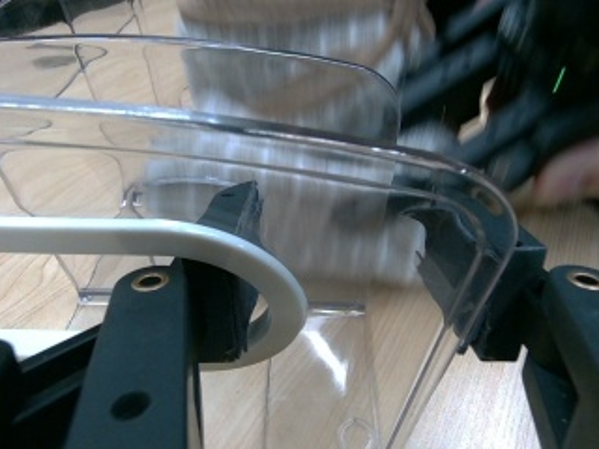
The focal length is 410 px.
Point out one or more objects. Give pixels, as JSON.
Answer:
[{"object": "curved clear wall", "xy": [446, 178]}]

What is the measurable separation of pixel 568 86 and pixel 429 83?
0.05m

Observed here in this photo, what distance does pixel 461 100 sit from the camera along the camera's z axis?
0.18m

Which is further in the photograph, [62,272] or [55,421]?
[62,272]

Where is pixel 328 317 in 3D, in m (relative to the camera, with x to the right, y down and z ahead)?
(0.015, 0.046, 0.202)

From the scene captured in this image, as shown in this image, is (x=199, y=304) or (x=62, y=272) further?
(x=62, y=272)

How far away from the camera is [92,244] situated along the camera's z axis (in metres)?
0.08

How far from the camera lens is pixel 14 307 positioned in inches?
8.10

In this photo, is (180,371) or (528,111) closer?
(180,371)

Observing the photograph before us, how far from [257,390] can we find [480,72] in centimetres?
16.8

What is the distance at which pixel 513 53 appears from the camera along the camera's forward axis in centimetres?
15.6

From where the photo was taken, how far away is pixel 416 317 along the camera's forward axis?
0.666ft

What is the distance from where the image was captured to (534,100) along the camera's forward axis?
14.6 centimetres

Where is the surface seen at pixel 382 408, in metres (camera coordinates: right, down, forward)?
(0.036, 0.079, 0.171)

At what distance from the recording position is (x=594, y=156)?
0.477 ft

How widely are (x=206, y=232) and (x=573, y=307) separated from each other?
0.210 ft

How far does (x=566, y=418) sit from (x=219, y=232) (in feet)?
0.22

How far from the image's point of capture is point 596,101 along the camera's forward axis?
139 mm
